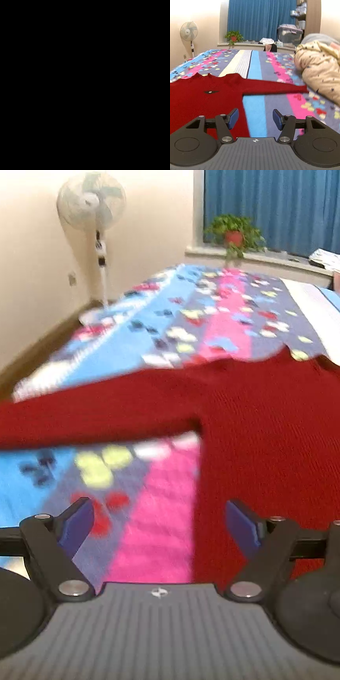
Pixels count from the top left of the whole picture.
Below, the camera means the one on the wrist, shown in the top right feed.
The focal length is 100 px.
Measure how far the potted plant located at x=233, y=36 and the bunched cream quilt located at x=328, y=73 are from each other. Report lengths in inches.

About 81.9 in.

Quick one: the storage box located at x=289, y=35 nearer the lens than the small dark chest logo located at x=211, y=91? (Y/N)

N

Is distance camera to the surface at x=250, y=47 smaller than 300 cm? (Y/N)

Y

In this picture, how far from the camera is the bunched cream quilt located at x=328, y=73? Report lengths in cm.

Close to 47.7 cm.

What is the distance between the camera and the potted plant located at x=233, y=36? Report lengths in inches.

I'd say 79.4 in.

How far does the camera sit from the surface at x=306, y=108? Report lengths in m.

0.425 m.

